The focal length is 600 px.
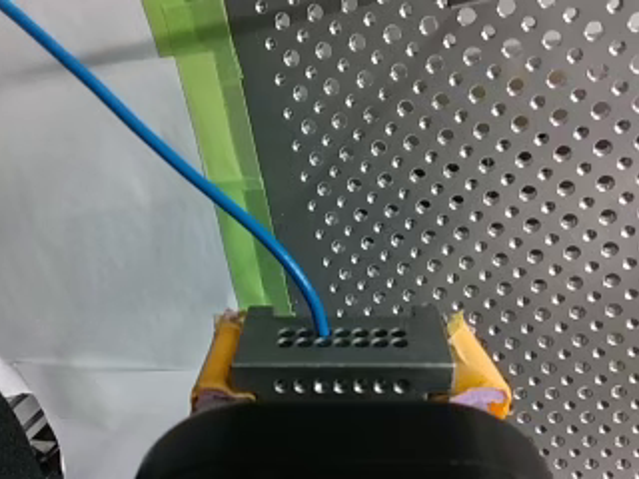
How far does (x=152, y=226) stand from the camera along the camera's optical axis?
442 millimetres

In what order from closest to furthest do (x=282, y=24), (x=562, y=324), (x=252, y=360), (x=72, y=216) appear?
(x=252, y=360), (x=282, y=24), (x=562, y=324), (x=72, y=216)

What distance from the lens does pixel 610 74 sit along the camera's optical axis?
308 mm

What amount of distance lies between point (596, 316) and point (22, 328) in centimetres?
47.8

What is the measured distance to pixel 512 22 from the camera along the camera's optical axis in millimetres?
312

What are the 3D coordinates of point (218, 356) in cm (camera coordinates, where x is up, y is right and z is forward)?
(-2.3, -1.9, 11.6)

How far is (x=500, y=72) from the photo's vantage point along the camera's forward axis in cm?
32.4

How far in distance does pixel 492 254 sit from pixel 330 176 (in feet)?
0.362

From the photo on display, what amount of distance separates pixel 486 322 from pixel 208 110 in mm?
223

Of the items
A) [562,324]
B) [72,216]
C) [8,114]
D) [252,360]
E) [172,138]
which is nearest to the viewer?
[252,360]

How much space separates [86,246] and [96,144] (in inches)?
3.63

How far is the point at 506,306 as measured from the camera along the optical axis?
14.83 inches

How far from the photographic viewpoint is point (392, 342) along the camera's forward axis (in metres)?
0.113

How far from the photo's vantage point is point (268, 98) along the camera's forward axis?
367mm

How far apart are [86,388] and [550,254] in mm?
427

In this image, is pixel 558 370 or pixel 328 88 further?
pixel 558 370

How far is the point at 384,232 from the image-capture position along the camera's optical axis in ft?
1.250

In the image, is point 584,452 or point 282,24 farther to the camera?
point 584,452

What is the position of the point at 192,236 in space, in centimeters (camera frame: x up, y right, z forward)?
(0.2, -9.0, 43.1)

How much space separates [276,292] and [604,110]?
0.235 metres

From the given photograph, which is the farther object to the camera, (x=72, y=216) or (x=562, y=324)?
(x=72, y=216)

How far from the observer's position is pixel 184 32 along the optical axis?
1.198 feet

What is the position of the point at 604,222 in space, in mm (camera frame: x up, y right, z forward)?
(10, 162, 340)
